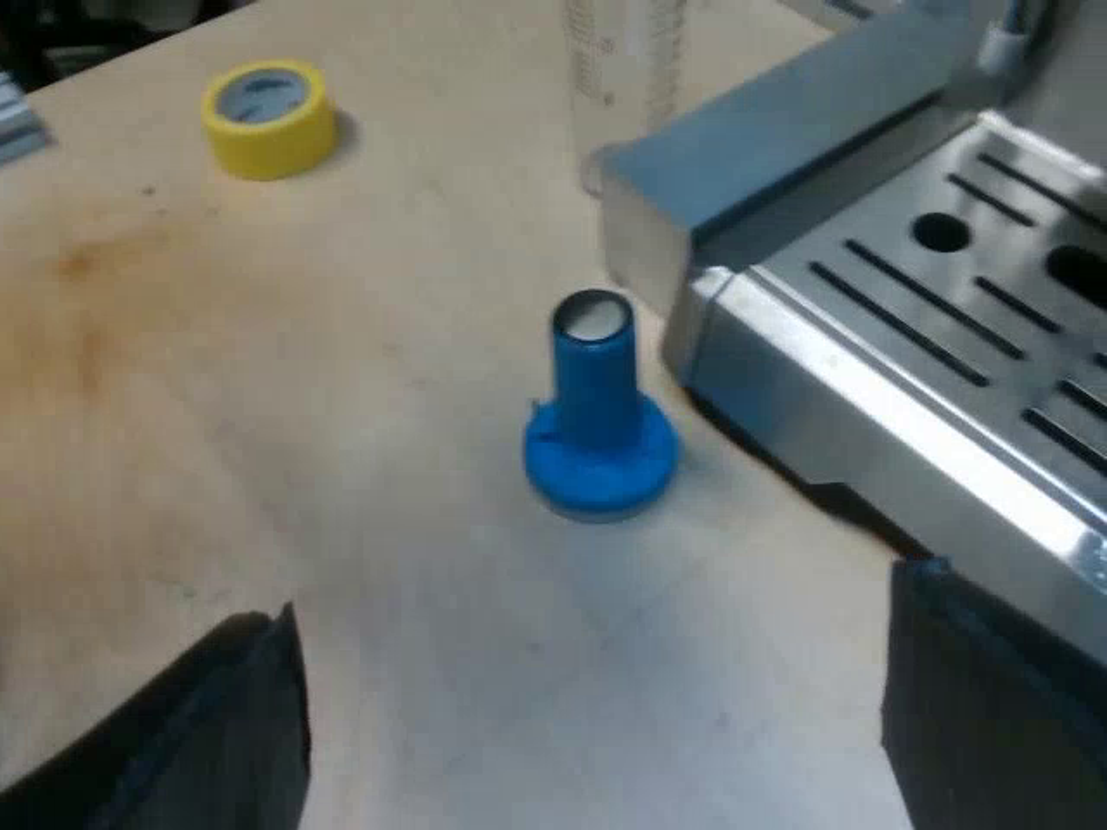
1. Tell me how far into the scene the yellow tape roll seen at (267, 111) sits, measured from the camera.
About 0.461 meters.
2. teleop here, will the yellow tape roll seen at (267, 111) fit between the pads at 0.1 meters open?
yes
